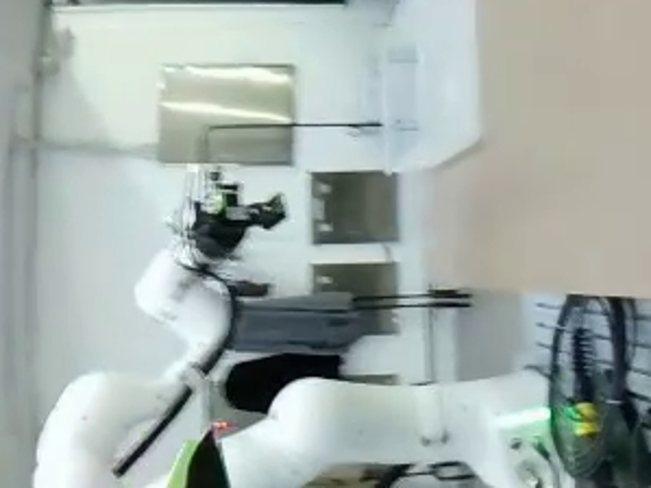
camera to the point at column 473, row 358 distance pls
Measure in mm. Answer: approx. 3937 millimetres
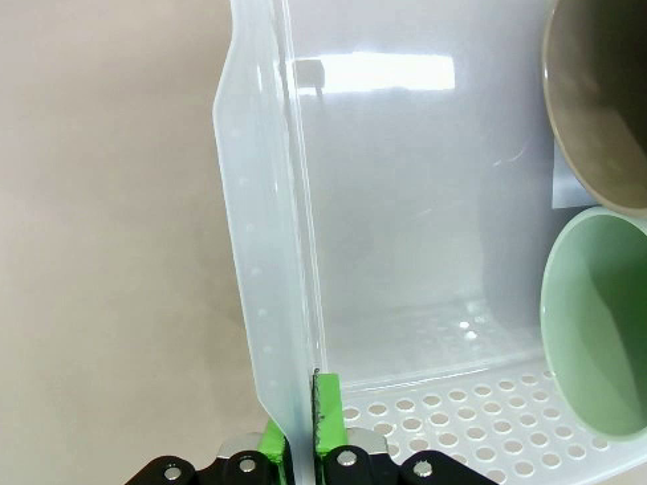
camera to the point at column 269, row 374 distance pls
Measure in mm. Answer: approx. 108 millimetres
